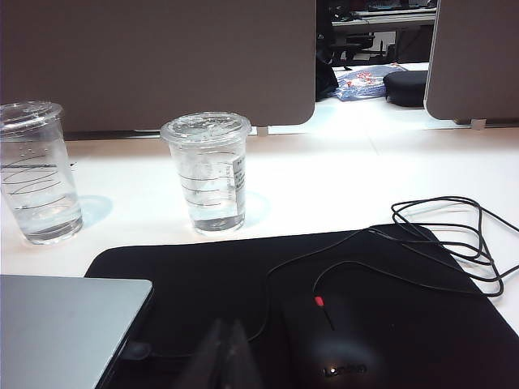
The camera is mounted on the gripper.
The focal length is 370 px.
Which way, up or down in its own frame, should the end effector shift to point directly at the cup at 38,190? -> The gripper should go down.
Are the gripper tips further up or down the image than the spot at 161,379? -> In the image, the gripper tips appear further up.
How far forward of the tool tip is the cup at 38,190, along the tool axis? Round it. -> Approx. 11 in.
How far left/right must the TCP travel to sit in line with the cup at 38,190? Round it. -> It comes to 9 in left.
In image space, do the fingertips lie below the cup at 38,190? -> Yes.
